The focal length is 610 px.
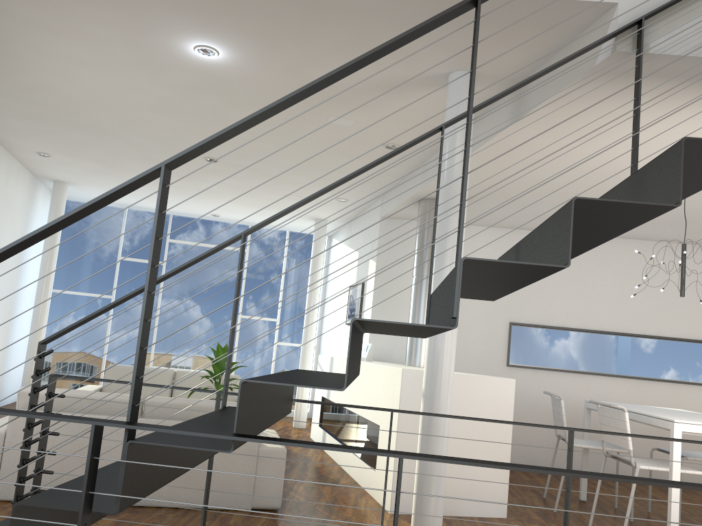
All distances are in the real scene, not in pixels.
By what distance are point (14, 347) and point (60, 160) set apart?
2162 millimetres

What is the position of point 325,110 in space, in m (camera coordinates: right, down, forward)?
(-0.16, -1.06, 3.84)

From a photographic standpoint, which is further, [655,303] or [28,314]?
[28,314]

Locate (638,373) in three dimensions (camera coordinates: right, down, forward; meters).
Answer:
(2.64, 0.87, 5.59)

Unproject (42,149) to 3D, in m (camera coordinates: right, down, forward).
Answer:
(-2.72, -1.14, 5.35)

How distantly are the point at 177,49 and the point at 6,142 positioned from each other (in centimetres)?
290

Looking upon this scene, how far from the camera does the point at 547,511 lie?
398 centimetres

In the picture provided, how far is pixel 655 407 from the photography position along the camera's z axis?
169 inches

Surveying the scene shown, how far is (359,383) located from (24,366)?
385 cm

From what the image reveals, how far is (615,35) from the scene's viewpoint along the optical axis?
2.41m

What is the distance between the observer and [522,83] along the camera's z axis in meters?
2.38

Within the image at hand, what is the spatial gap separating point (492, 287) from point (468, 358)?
379 cm

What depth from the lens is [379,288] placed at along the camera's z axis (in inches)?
225

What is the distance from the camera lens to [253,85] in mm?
3565

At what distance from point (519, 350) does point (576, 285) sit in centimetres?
80

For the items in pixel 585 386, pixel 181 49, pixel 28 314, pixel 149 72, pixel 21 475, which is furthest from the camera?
pixel 28 314

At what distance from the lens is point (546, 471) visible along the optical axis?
1296 mm

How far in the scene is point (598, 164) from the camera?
147 inches

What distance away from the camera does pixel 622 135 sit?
324cm

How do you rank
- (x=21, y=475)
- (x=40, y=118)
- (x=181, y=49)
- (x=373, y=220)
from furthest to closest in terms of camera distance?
1. (x=373, y=220)
2. (x=40, y=118)
3. (x=181, y=49)
4. (x=21, y=475)

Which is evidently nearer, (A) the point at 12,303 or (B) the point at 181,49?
(B) the point at 181,49

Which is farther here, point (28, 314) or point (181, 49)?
point (28, 314)

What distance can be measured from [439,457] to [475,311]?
4408 mm
